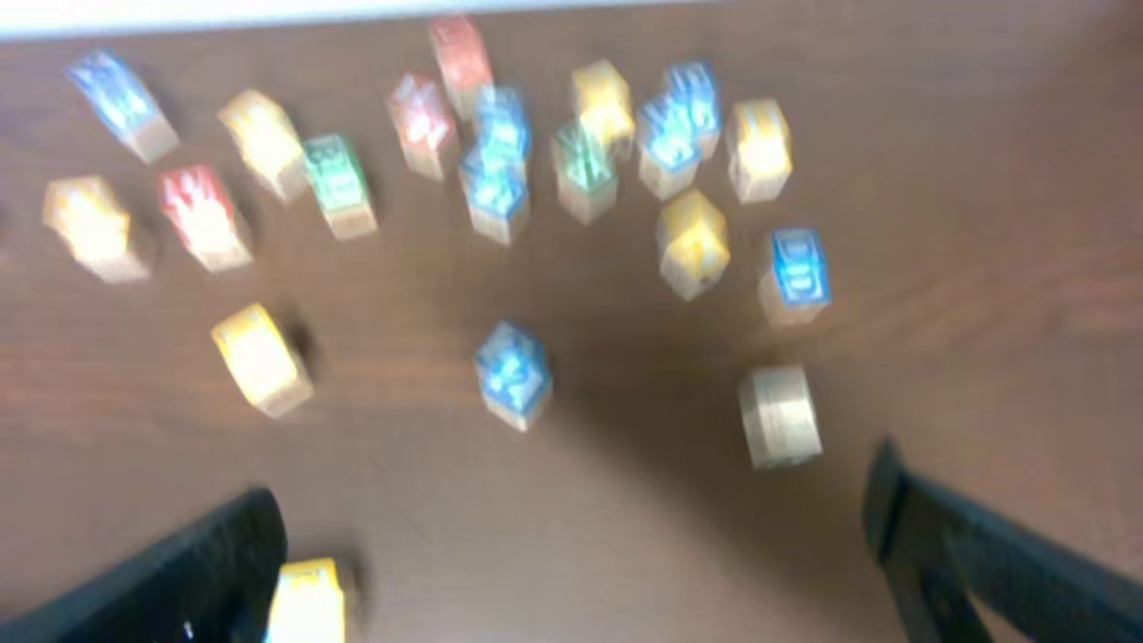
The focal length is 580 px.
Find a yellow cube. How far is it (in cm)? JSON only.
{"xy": [759, 145], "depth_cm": 40.0}
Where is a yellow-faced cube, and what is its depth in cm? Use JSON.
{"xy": [263, 363], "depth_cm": 32.3}
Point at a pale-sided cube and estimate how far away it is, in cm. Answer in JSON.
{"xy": [513, 374], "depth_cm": 32.4}
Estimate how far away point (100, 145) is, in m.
0.424
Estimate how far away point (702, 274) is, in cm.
35.8
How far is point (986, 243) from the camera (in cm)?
40.9
